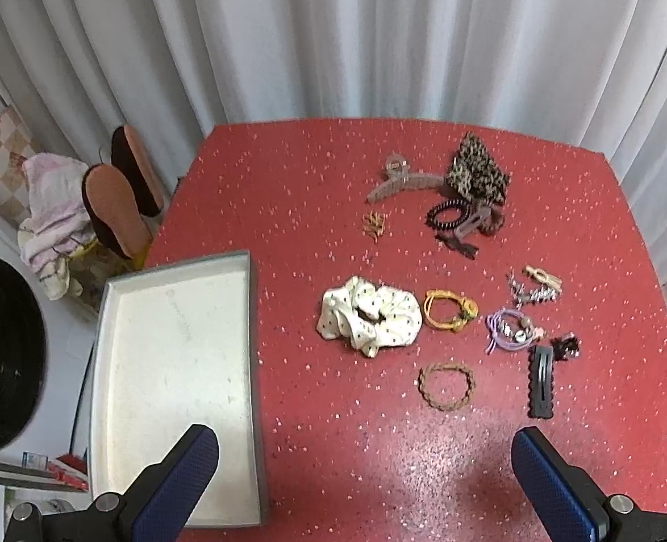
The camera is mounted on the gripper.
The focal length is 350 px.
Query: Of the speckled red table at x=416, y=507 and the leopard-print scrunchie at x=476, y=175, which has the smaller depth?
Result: speckled red table
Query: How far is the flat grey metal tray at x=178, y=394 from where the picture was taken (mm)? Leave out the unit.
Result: 345
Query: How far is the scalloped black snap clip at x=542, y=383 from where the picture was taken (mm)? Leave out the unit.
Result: 311
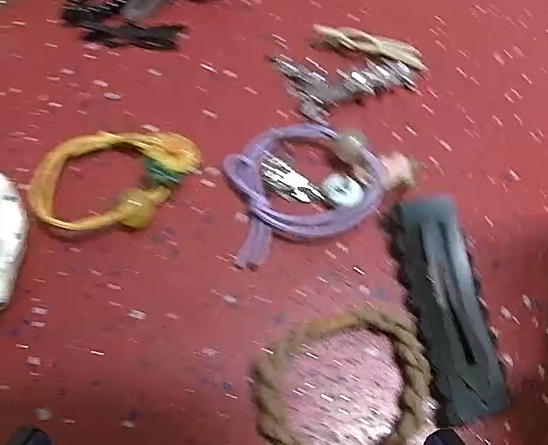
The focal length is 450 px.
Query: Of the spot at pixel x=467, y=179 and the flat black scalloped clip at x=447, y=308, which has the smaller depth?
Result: flat black scalloped clip at x=447, y=308
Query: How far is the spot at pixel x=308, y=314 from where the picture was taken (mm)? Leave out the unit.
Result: 149
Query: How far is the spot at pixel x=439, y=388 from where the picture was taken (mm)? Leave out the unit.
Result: 135
